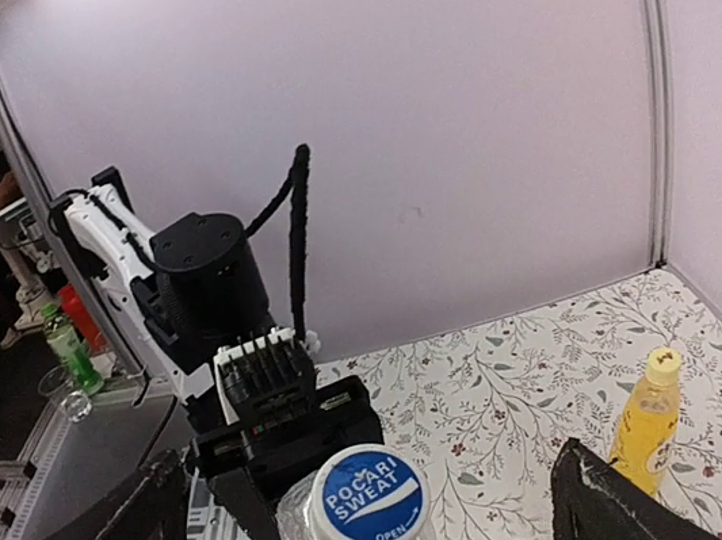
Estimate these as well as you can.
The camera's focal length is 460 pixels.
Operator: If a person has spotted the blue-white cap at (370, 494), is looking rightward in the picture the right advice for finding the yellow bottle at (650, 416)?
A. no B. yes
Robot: B
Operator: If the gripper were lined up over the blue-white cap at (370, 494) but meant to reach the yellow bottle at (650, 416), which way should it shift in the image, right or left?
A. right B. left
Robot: A
